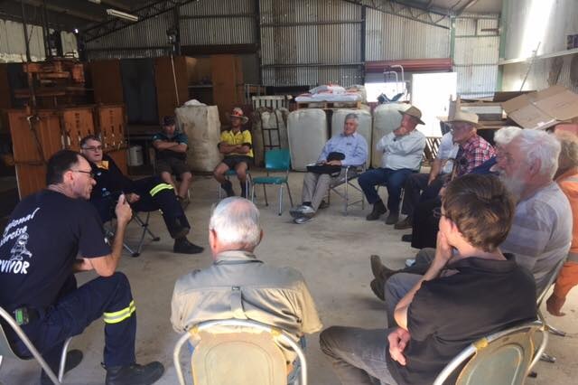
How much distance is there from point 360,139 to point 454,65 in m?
11.2

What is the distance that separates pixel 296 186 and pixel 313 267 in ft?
10.2

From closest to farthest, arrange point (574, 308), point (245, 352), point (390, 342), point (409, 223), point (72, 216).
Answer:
point (245, 352) < point (390, 342) < point (72, 216) < point (574, 308) < point (409, 223)

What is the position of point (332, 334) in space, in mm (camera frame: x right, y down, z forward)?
(174, 566, 1786)

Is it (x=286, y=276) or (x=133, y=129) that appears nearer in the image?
(x=286, y=276)

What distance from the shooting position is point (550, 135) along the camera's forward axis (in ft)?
7.47

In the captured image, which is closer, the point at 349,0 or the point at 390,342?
the point at 390,342

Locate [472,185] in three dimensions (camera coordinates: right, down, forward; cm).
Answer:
(59, -2, 143)

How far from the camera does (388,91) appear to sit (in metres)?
13.1

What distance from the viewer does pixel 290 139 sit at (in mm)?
7684

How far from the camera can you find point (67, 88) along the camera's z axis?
519 centimetres

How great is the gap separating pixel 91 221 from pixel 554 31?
7.39 meters

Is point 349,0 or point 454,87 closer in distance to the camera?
point 454,87

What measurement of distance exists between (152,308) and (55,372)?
32.1 inches

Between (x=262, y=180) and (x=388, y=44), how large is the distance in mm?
11158

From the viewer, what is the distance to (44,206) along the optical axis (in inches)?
73.7

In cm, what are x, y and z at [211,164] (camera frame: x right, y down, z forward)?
(-135, -50, 787)

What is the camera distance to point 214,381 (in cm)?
134

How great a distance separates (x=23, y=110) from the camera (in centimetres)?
480

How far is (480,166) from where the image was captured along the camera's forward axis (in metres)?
3.48

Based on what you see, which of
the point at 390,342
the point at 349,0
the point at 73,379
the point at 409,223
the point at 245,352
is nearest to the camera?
the point at 245,352

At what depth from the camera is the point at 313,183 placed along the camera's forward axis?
507cm

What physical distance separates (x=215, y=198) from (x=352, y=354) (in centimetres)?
460
